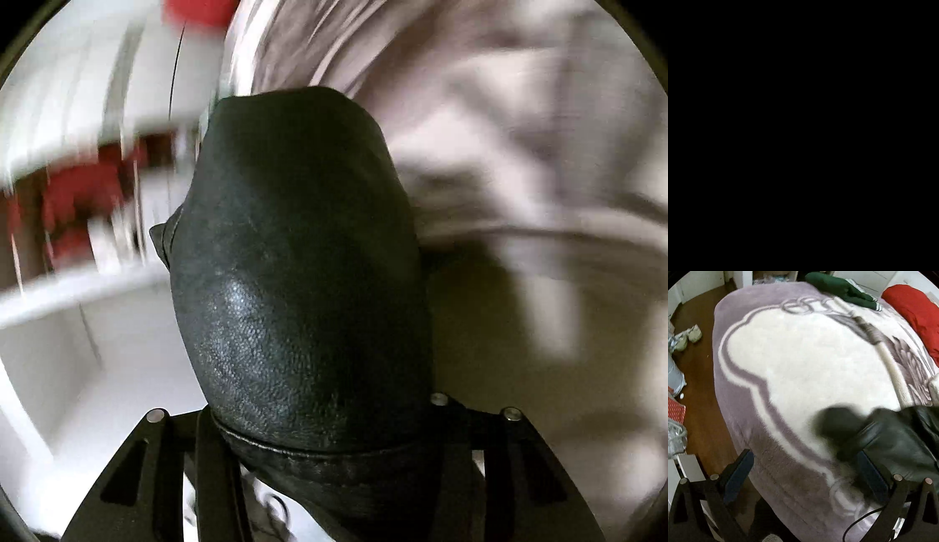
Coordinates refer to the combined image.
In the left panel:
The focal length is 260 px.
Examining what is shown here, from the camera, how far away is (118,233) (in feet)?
3.160

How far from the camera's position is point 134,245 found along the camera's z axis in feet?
3.425

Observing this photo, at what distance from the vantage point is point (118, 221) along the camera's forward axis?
3.119 ft

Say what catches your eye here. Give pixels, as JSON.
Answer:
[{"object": "jacket", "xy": [301, 271]}]

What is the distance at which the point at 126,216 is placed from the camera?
0.978m

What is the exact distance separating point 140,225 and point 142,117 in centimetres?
59.6

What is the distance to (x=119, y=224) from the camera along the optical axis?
96.0 cm

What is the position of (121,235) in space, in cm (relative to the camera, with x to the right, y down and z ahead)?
(-108.5, -25.4, 97.9)

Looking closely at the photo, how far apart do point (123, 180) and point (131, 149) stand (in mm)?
176

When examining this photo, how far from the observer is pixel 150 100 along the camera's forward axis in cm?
78.0

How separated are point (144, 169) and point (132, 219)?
268 millimetres

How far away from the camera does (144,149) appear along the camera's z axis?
3.097 feet

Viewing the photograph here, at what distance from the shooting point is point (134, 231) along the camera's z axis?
3.376ft

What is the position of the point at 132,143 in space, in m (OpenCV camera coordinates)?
(-1.060, -0.748, 0.893)

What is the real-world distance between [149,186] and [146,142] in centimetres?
25.5
